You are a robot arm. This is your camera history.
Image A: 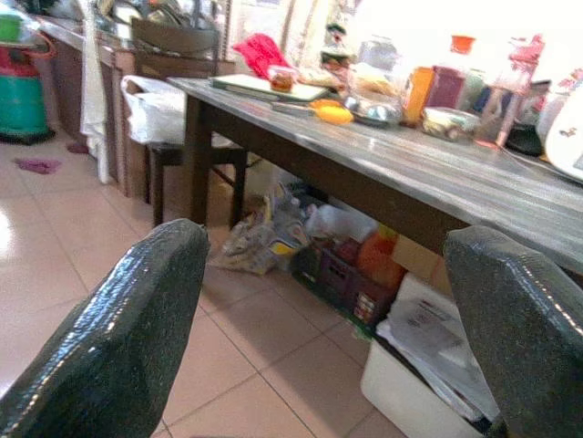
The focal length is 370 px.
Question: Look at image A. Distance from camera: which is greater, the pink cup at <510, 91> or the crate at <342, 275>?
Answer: The crate.

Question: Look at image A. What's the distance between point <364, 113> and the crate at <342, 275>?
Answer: 0.625m.

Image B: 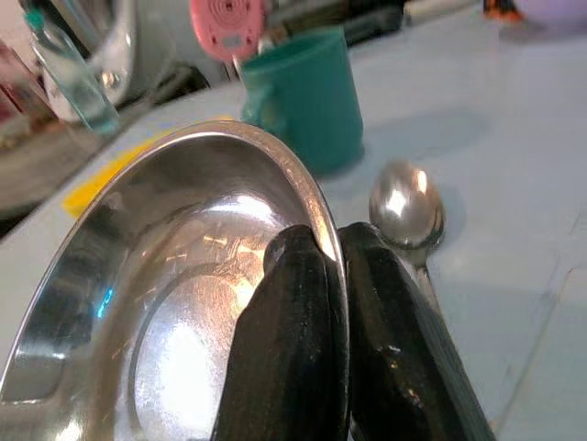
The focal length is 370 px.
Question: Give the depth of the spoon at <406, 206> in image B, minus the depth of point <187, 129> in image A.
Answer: -0.879m.

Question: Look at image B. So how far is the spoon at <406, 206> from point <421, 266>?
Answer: 0.031m.

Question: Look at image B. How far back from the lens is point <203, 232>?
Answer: 0.160m.

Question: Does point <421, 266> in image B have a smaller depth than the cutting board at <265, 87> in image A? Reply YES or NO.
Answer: YES.

